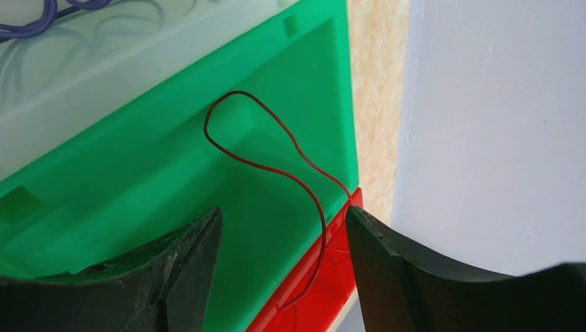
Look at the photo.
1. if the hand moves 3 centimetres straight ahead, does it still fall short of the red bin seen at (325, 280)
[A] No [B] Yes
A
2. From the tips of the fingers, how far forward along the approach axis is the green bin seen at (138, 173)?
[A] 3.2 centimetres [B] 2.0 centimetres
B
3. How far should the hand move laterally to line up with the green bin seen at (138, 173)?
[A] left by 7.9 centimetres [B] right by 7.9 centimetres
A
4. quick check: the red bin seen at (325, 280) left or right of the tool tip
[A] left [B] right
B
